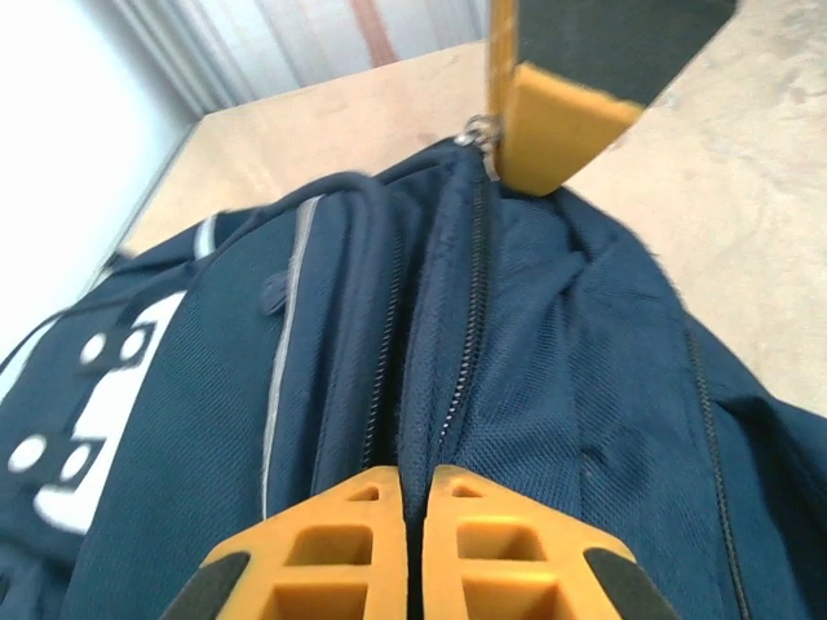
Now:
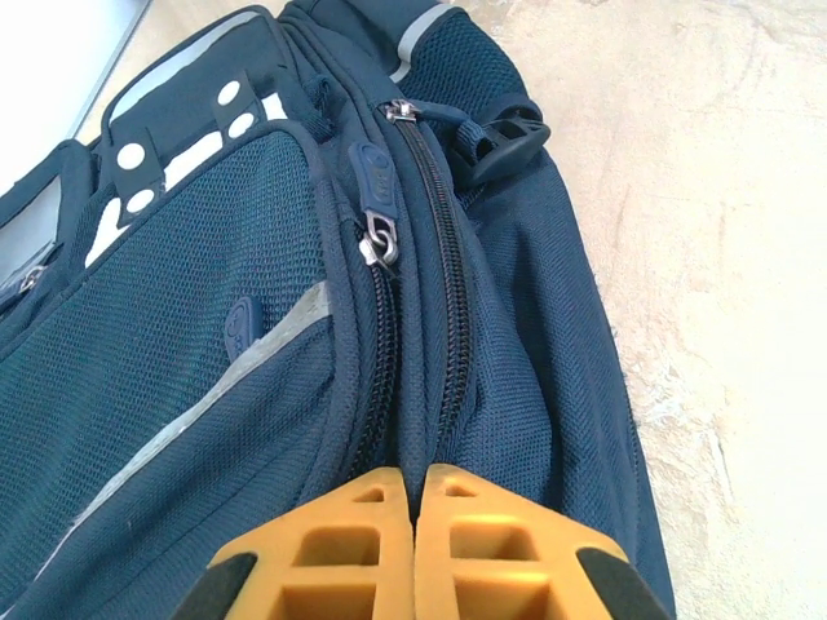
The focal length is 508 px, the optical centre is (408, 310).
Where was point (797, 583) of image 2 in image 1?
out of view
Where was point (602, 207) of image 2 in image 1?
hidden
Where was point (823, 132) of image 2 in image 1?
out of view
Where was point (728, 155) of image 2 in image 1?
[753, 300]
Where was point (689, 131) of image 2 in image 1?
[712, 274]
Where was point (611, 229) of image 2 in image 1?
hidden
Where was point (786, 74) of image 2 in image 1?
[798, 223]
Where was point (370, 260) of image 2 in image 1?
hidden
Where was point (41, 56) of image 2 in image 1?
[90, 180]
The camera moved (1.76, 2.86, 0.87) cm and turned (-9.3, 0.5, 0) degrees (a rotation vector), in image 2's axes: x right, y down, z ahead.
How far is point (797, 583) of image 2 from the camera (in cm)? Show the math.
Match in image 1: out of view, so can't triangulate
Estimated depth ≈ 16.4 cm
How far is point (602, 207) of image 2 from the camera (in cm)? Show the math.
Match in image 1: hidden, so can't triangulate
Estimated depth ≈ 25.3 cm
